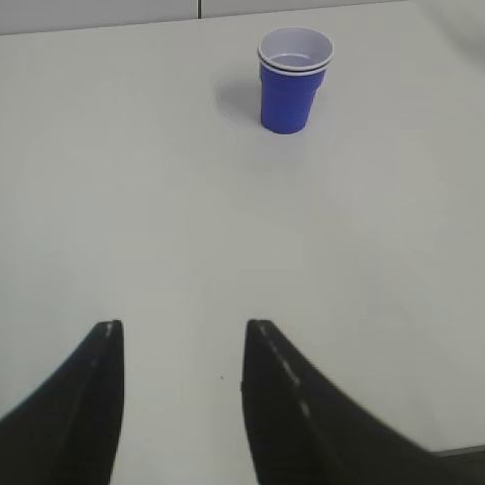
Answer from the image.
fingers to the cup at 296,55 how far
43.1 cm in a straight line.
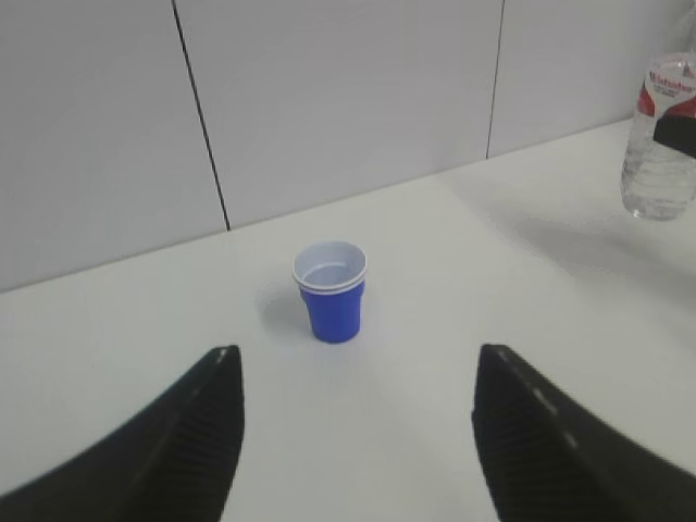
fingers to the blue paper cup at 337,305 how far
29.3 cm in a straight line.
